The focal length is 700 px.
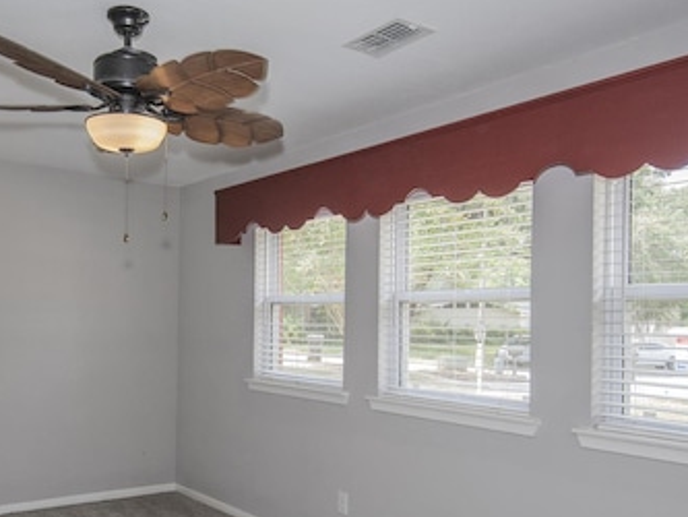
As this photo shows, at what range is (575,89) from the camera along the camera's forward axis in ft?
9.84

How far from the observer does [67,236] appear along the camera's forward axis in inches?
190

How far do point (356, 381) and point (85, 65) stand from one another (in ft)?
7.04

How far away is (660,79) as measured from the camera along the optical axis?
2.77m

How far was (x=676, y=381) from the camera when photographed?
2.77 m

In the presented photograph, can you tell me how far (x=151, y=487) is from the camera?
510cm

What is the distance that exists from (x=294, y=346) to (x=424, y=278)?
3.81 ft

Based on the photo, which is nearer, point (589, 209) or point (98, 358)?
point (589, 209)

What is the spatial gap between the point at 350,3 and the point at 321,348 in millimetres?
2292

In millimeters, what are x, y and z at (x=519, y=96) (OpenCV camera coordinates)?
(730, -681, 3230)

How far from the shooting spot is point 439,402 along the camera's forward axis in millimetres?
3485

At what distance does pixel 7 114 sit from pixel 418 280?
2339mm

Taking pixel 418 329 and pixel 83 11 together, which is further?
pixel 418 329

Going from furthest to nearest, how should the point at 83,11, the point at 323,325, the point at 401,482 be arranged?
the point at 323,325
the point at 401,482
the point at 83,11

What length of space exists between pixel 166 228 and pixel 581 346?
341 cm

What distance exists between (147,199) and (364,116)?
7.31ft

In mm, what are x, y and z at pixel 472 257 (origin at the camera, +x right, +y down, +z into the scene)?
(594, 6, 3488)

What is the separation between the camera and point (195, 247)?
525cm

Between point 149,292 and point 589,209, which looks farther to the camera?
point 149,292

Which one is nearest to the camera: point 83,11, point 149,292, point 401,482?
point 83,11

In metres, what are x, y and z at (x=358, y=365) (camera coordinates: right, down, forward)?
(0.07, 0.60, 3.92)

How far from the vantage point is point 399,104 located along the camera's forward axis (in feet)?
11.7

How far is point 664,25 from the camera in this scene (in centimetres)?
278
